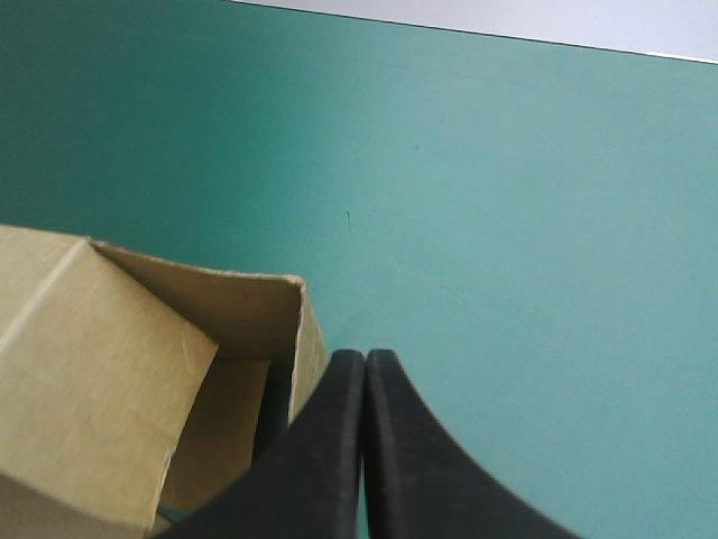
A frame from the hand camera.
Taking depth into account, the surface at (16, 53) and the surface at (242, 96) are 241 millimetres apart.
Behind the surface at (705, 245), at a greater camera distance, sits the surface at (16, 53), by 124 millimetres.
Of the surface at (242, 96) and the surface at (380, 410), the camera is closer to the surface at (380, 410).
